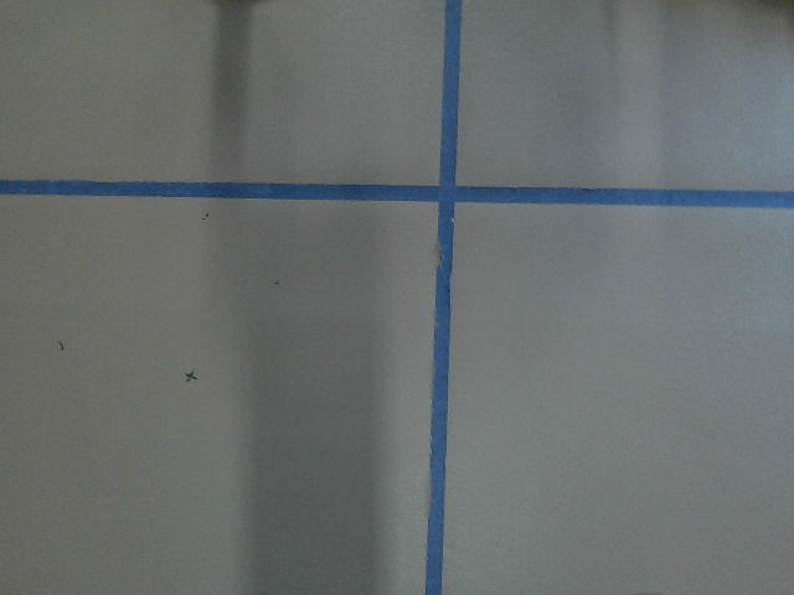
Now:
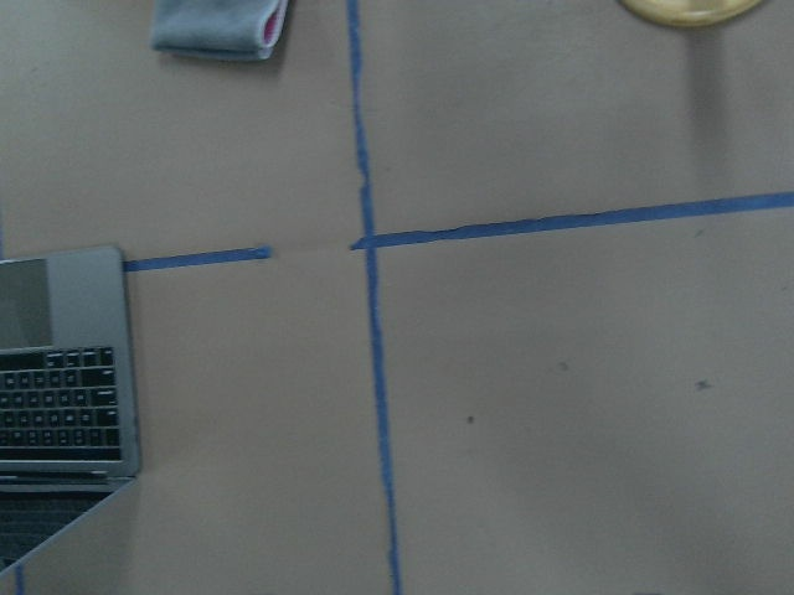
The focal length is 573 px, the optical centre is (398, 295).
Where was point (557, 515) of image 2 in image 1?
[41, 504]
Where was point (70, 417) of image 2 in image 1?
out of view
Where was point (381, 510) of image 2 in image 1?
out of view
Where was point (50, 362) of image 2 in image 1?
out of view
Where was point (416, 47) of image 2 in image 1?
out of view
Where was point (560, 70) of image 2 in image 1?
[92, 21]
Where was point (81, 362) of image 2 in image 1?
out of view
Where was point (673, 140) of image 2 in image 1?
[192, 115]
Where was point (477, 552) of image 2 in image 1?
out of view
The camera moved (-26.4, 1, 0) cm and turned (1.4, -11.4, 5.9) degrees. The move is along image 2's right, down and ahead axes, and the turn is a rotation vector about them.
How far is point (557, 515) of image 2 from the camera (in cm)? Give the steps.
Match in image 1: (41, 504)
Lens distortion: small
Without the rotation = (41, 504) rotated by (-1.4, 11.4, -5.9) degrees = (202, 527)
Shift in x = 202 - 557 = -355 px
Pixels from centre = 202 - 398 = -196 px
Depth = (focal length * move right - pixels from centre * move ahead) / shift = (573 * (-26.4) - (-196) * 0) / (-355) = (-15127.2 - 0) / (-355) = -15127.2 / (-355) = 42.6 cm
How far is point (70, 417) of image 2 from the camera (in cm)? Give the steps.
Match in image 1: out of view, so can't triangulate
Depth by eye ~ 54.2 cm
